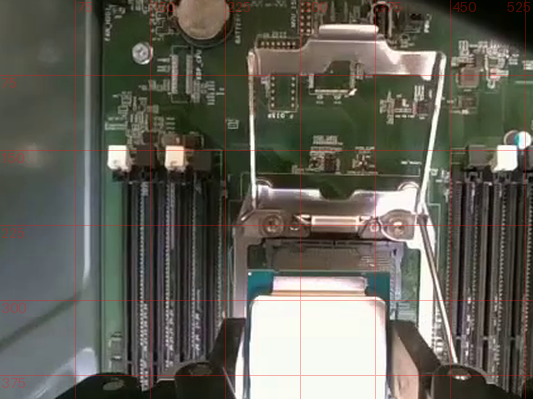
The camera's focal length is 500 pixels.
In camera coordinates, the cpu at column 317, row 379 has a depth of 15.2 centimeters.
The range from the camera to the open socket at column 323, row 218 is 18.5 centimeters.
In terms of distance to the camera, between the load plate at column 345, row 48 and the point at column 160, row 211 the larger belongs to the point at column 160, row 211.
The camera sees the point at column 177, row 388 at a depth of 10.4 centimeters.
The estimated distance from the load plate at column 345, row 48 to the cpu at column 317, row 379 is 10.1 centimeters.
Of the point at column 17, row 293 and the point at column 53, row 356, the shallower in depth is the point at column 17, row 293.
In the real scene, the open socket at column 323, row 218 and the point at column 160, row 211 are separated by 6.2 centimeters, point to point.
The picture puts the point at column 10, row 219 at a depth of 14.0 centimeters.
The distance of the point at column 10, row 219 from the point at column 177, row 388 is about 7.2 centimeters.
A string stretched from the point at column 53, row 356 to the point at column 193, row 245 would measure 6.0 centimeters.
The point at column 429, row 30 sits 18.3 centimeters from the camera.
